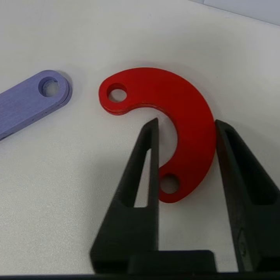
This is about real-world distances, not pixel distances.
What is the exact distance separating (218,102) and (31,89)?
9.5cm

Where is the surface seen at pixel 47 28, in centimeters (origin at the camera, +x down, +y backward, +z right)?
(-6.2, -14.5, -5.1)

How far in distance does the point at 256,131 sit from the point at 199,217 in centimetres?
5.4

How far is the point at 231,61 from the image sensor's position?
0.133 meters

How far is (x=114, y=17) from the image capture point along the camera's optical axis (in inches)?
5.61

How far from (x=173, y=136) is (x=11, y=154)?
0.274 feet

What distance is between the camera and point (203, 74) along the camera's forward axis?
13.3cm

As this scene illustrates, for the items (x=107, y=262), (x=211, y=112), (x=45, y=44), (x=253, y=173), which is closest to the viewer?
(x=107, y=262)

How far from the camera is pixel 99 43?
0.462 feet

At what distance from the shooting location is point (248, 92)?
0.423ft

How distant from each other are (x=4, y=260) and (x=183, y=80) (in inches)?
4.87

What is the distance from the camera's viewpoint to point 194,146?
117 millimetres

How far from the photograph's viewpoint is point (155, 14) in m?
0.141

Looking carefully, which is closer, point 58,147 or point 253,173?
point 253,173

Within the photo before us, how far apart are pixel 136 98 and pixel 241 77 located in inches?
2.31

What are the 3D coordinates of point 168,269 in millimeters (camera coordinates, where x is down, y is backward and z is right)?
(30, -58, 7)

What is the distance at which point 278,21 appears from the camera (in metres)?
0.128

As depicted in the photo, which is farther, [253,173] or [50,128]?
[50,128]

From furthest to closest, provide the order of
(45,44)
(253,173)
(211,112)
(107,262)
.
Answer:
(45,44) → (211,112) → (253,173) → (107,262)

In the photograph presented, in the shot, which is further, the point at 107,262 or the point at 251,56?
the point at 251,56

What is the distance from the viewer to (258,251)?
0.062 metres

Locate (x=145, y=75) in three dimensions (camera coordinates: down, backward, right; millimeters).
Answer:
(-32, -127, 3)
